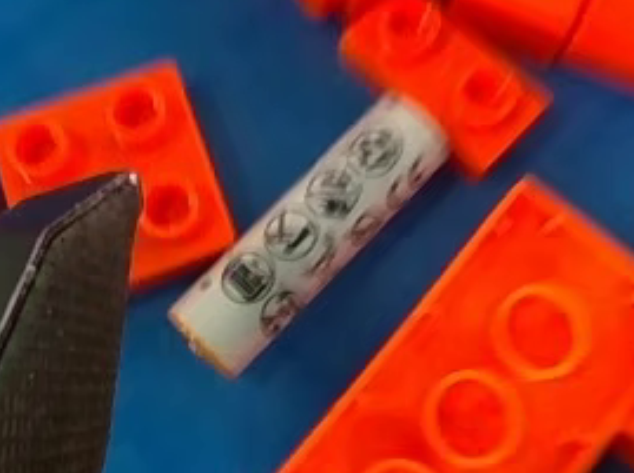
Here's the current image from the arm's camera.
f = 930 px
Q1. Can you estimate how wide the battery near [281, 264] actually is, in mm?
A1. That'd be about 13 mm.

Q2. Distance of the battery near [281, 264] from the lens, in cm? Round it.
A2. It's about 13 cm away.

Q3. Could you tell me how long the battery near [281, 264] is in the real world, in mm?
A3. Best guess, 47 mm.

